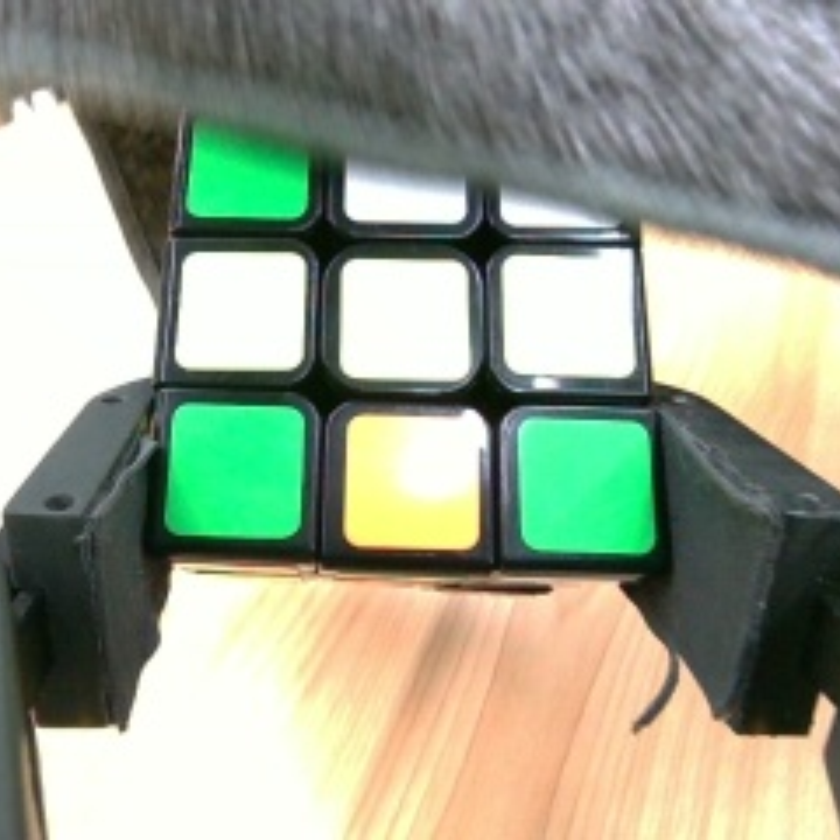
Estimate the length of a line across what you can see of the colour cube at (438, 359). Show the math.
Actual size ≈ 5.9 cm
Opposite edges: (157, 340), (650, 374)
Size in the image = sqrt((650 - 157)^2 + (374 - 340)^2) = 494 px
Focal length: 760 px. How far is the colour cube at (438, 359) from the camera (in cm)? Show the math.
Depth = focal length * actual size / size in the image = 760 * 5.9 / 494 = 9.1 cm
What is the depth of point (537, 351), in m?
0.090
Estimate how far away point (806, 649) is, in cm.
7.2
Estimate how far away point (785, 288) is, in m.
0.268
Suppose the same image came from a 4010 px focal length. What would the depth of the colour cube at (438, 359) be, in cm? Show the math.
Depth = focal length * actual size / size in the image = 4010 * 5.9 / 494 = 47.9 cm
